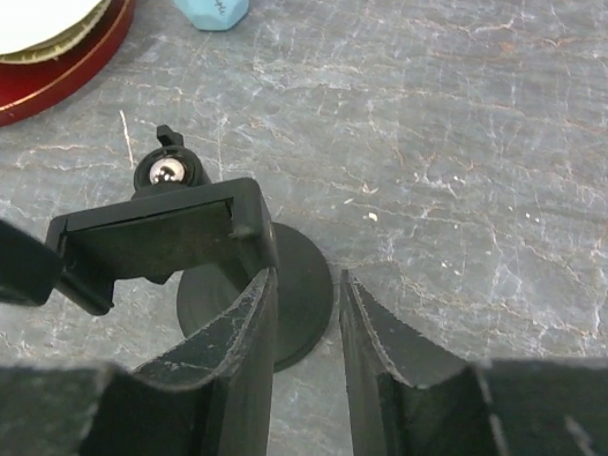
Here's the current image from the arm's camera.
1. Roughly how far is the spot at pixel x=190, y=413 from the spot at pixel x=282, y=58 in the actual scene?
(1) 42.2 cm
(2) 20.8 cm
(1)
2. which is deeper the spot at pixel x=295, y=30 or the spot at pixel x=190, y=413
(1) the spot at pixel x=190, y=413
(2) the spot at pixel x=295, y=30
(2)
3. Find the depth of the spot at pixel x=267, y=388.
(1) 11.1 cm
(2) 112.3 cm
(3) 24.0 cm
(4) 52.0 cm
(1)
